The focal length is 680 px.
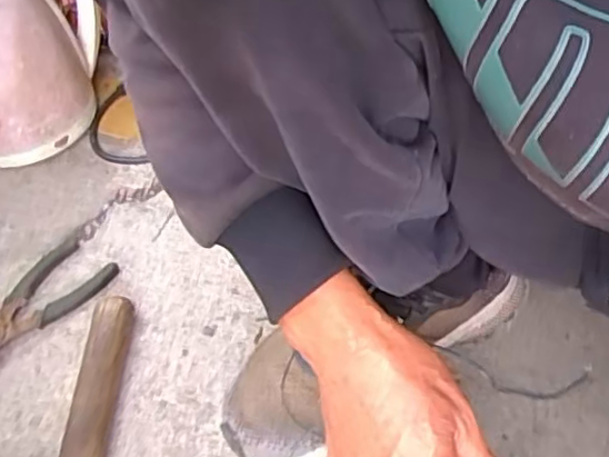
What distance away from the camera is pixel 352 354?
1.210ft

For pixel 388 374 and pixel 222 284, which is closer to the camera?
pixel 388 374

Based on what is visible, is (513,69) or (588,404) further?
(588,404)

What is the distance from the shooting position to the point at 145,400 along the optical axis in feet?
1.83

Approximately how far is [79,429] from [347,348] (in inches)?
9.83

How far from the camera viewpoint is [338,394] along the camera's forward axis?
0.38 m

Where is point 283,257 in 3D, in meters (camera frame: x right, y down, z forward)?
(-0.011, 0.015, 0.379)

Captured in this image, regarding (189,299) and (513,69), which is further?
(189,299)

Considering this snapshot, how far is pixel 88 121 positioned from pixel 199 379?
0.36 metres

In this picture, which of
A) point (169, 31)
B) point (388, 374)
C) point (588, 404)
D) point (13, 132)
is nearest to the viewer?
point (169, 31)

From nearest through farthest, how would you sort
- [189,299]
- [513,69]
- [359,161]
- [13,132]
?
1. [513,69]
2. [359,161]
3. [189,299]
4. [13,132]

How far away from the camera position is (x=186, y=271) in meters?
0.64

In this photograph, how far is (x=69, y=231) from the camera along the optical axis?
677 millimetres

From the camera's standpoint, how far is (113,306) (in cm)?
59.2

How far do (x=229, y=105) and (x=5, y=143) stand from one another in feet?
1.73

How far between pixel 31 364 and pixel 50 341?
0.074 ft

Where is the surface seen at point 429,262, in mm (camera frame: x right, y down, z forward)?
(71, 19, 391)

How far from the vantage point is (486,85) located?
214 mm

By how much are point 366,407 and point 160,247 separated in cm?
34.9

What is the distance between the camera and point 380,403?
0.36 m

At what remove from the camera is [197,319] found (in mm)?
608

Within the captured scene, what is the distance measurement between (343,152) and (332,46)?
56mm

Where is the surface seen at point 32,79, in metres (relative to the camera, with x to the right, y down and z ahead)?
(-0.275, -0.151, 0.692)
